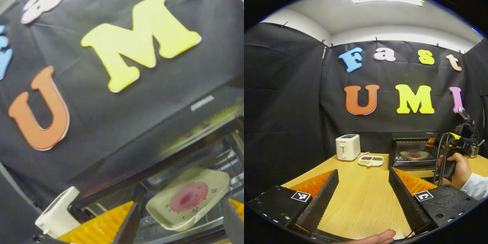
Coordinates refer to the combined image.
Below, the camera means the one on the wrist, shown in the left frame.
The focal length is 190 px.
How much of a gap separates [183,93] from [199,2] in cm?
36.5

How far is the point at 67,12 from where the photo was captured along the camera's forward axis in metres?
0.577

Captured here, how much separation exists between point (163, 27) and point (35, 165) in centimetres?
76.6

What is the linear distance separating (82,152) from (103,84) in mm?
276

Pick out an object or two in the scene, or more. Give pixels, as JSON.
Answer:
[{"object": "plate", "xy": [187, 197]}, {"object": "open electric oven", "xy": [209, 163]}]

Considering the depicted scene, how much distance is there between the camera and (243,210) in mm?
92

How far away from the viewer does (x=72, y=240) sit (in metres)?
0.082

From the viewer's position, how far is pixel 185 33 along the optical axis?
0.483m

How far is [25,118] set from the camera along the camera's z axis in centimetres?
66.4

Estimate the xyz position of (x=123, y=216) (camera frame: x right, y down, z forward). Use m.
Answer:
(-0.003, 0.076, 0.117)

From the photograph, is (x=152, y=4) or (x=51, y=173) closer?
(x=152, y=4)

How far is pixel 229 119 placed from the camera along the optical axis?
0.169 m

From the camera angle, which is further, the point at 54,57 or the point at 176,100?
the point at 54,57

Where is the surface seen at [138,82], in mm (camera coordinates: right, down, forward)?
(47, -139, 551)

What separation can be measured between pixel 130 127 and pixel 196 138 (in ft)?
1.323

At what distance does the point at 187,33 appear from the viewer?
0.480m

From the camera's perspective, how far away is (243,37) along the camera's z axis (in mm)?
424

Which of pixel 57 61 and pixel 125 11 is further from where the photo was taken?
pixel 57 61
